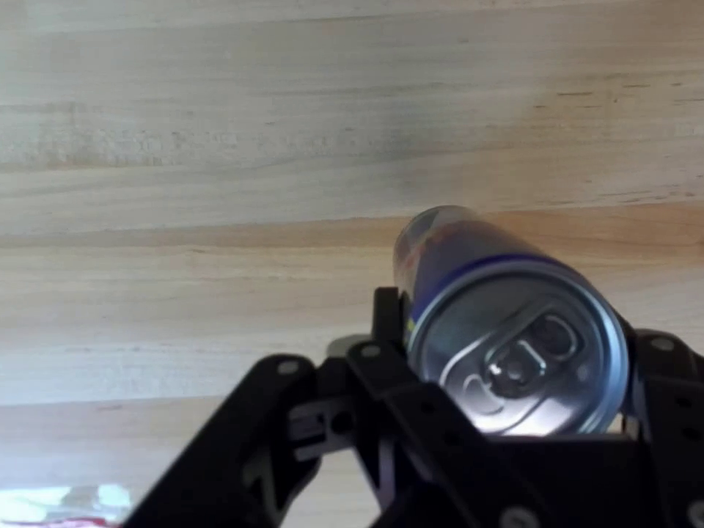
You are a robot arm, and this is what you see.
**Question:** Range to pixel [2, 72]? Reply in plain English.
**Answer:** About 28.1 centimetres.

**Question:** Range to pixel [144, 408]? Reply in plain English.
**Answer:** About 32.7 centimetres.

**Question:** Range to pixel [339, 471]? Reply in plain English.
**Answer:** About 33.0 centimetres.

**Question:** Range to pixel [127, 382]? Reply in plain English.
**Answer:** About 32.3 centimetres.

**Question:** Range to pixel [537, 400]? Reply in plain English.
**Answer:** About 13.5 centimetres.

